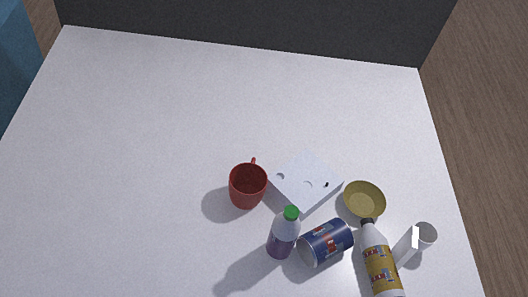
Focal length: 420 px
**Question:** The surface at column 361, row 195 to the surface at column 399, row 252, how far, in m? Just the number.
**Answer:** 0.18

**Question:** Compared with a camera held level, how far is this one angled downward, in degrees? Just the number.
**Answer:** 51

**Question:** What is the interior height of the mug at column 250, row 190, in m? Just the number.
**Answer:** 0.08

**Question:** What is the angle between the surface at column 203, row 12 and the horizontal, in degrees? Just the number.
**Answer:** 90

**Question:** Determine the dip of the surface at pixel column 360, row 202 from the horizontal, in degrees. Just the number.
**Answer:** 0

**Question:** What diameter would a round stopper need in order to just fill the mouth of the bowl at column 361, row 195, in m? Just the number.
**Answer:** 0.11

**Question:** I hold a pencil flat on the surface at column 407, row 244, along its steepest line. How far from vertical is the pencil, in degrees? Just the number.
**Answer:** 0

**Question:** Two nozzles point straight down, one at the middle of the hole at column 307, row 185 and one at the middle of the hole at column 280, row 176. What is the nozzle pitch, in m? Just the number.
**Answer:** 0.07

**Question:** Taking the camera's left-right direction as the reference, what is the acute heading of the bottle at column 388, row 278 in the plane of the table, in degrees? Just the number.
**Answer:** 83

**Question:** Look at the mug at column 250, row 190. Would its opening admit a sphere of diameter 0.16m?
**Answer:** nope

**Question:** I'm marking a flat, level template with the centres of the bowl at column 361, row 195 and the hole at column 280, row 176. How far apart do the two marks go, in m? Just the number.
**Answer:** 0.21

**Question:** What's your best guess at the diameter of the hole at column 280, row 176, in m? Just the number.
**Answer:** 0.02

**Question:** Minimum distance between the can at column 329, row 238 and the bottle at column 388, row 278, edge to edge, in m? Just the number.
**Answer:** 0.02

